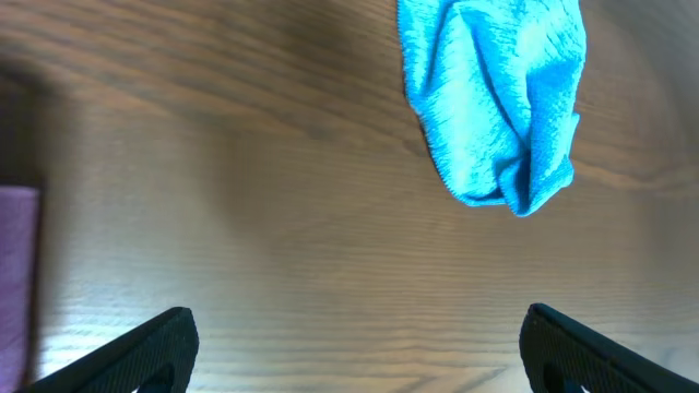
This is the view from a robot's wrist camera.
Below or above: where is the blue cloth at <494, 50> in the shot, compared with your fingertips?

above

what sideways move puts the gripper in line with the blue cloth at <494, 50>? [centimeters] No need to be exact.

12cm to the right

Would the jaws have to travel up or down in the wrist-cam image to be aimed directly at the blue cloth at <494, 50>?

up

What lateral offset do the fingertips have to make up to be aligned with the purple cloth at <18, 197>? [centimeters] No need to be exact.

16cm to the left

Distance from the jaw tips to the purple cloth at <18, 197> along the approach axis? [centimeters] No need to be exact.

8cm

